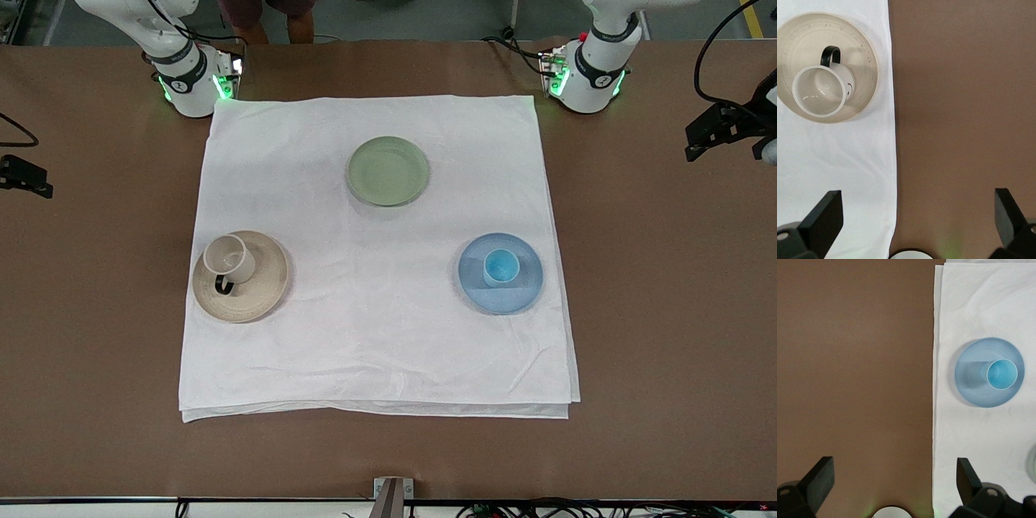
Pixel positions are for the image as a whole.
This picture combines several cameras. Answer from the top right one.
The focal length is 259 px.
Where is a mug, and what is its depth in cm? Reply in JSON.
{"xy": [821, 94], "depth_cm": 55.3}
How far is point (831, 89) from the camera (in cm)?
55.0
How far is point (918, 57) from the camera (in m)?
0.540
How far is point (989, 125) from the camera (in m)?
0.575
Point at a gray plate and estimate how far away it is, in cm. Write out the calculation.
Location: (793, 49)
Opposite edges: (781, 27), (863, 109)
Size in the image = √((863 - 781)² + (109 - 27)²) = 116 px
True size ≈ 23.0 cm
Distance = focal length × true size / size in the image = 259 × 23.0 / 116 = 51.4 cm
